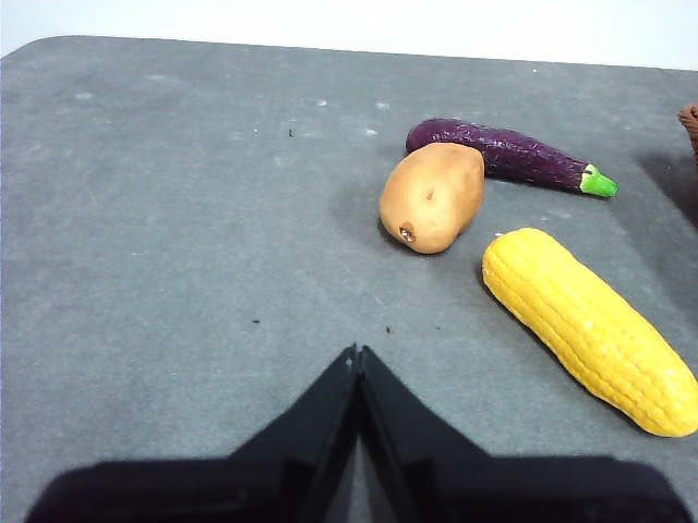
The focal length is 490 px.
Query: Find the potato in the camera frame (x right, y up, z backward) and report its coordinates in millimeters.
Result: 47, 46, -302
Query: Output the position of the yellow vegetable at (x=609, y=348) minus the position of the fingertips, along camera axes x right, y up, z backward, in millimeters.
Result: 116, -13, -97
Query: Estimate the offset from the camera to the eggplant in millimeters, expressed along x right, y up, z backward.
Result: 126, 84, -396
